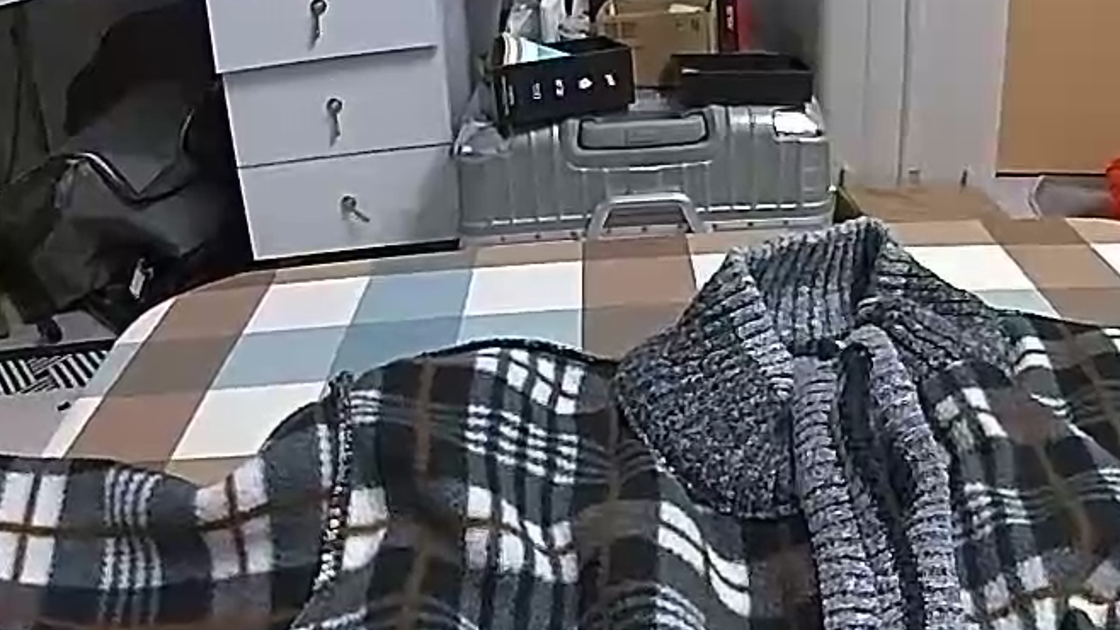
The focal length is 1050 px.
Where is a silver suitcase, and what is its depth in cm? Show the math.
Pixel: (717, 167)
Edge pixels: (457, 175), (829, 154)
Size in the image = √((829 − 457)² + (175 − 154)²) = 373 px
Real size ≈ 44.2 cm
Distance = focal length × real size ÷ size in the image = 1050 × 44.2 ÷ 373 = 124.4 cm
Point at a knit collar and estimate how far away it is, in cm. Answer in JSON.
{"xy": [707, 390], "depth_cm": 40.7}
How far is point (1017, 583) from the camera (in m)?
0.308
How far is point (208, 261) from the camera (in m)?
1.535
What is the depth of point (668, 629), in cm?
28.7
